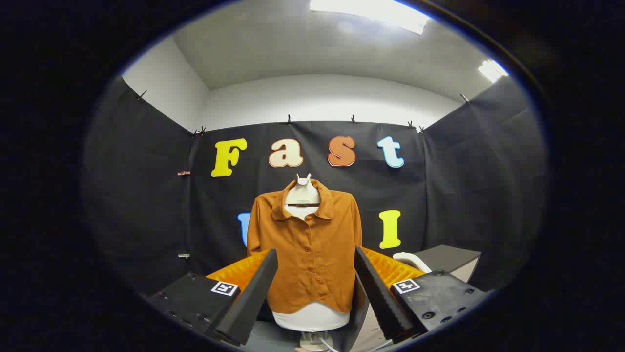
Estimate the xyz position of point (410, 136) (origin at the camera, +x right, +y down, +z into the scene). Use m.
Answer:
(0.881, -0.499, 1.261)

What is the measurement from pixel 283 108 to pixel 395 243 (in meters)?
1.890

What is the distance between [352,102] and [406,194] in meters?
1.418

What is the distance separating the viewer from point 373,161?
3.713ft

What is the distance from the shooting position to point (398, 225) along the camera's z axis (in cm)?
103.9

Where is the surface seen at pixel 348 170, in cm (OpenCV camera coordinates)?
(22.5, -9.3, 110.3)

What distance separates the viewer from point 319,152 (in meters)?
1.116

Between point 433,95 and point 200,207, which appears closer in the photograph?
point 200,207

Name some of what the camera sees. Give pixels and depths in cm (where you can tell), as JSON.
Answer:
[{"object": "dark box", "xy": [451, 258]}, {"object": "pale torso form", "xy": [312, 317]}, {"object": "brown button-front shirt", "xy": [307, 244], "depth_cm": 54.3}]

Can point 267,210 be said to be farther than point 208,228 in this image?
No

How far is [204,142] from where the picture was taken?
41.38 inches

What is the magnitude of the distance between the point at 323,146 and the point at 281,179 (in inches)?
15.73

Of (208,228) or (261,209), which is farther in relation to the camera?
(208,228)

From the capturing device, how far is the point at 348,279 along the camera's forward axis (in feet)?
1.584

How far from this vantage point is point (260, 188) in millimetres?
1002

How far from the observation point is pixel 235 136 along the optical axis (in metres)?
1.085

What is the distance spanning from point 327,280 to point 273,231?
0.973 feet

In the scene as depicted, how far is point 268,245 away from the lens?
527 mm
